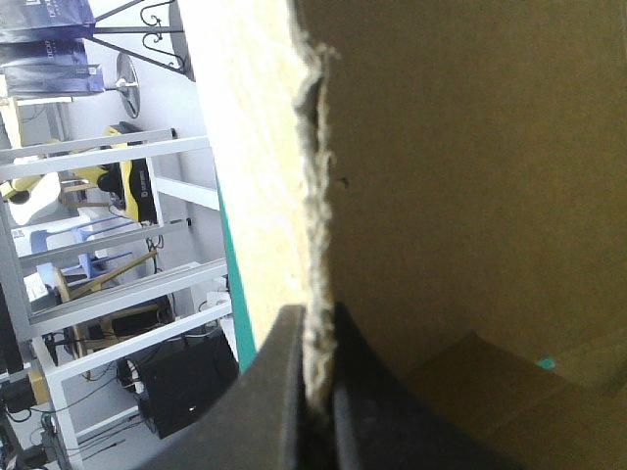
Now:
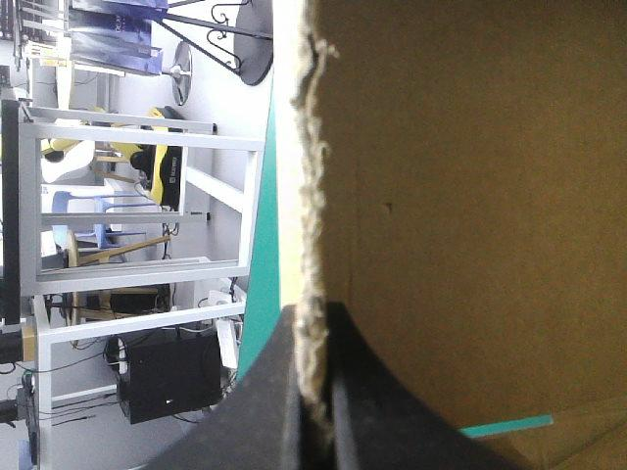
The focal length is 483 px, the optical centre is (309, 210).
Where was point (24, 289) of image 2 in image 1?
[19, 335]
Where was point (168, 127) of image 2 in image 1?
[127, 142]
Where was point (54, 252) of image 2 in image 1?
[45, 292]
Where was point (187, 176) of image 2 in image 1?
[158, 187]
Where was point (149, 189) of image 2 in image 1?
[124, 208]
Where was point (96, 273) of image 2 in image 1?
[90, 302]
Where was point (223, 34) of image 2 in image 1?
[159, 36]
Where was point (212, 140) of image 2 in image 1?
[173, 144]
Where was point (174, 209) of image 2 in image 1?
[154, 222]
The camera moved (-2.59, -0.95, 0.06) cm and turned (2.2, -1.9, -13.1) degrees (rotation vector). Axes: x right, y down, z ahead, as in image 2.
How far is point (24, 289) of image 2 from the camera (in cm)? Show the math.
Match in image 1: (19, 335)
Lens distortion: small
Without the rotation = (19, 335) rotated by (-2.2, 1.9, 13.1) degrees = (16, 285)
Shift in x = 16 - 24 = -8 px, too small to triangulate
Depth ≈ 170.5 cm
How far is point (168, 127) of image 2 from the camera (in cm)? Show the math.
Match in image 1: (127, 142)
Lens distortion: small
Without the rotation = (127, 142) rotated by (-2.2, 1.9, 13.1) degrees = (164, 124)
Shift in x = 164 - 168 = -4 px, too small to triangulate
Depth ≈ 300.2 cm
